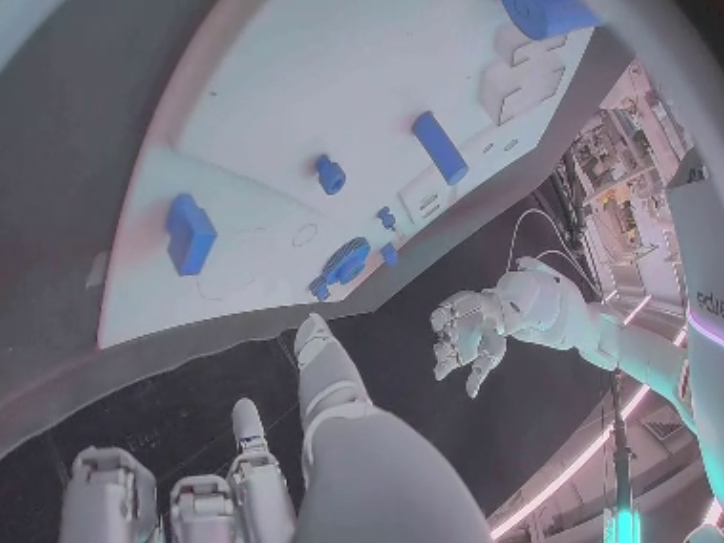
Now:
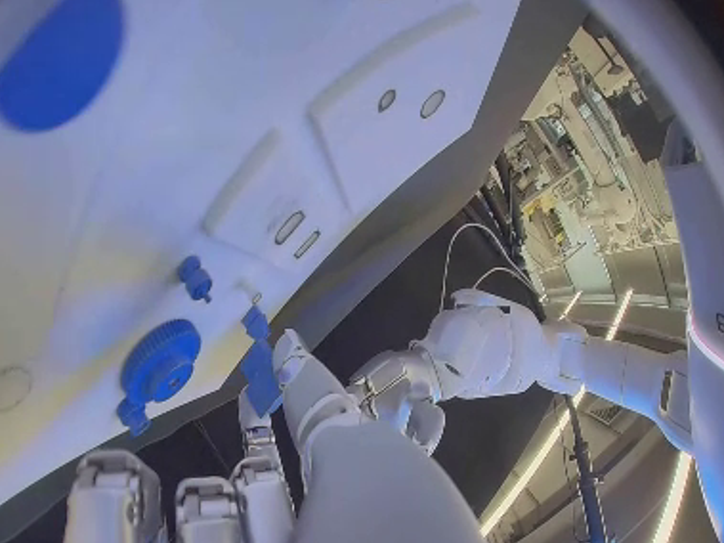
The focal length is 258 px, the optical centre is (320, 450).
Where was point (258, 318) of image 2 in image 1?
[394, 248]
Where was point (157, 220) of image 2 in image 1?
[391, 182]
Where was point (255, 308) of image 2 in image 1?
[392, 242]
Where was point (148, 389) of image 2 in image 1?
[342, 268]
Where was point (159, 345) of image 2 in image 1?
[359, 243]
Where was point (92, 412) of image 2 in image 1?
[306, 271]
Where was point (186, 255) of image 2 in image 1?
[388, 201]
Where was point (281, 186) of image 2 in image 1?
[436, 180]
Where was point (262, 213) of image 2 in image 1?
[425, 191]
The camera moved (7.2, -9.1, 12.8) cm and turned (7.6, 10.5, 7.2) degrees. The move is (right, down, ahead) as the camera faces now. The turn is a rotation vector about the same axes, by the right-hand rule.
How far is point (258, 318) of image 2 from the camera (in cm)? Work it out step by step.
Match in image 1: (394, 248)
Lens distortion: too large to triangulate
Depth ≈ 21.7 cm
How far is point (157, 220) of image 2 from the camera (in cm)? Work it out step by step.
Match in image 1: (391, 182)
Lens distortion: too large to triangulate
Depth ≈ 7.7 cm
